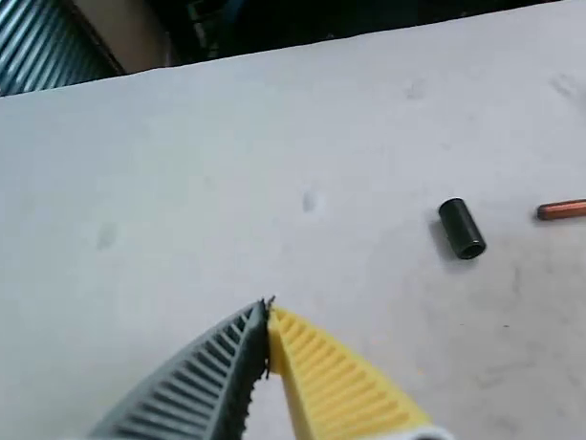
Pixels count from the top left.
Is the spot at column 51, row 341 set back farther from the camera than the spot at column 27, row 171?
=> No.
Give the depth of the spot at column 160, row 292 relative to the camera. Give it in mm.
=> 273
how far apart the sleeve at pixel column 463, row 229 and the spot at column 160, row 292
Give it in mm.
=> 189
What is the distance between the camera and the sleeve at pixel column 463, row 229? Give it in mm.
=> 252
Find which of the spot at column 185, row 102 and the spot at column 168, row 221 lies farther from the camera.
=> spot at column 185, row 102
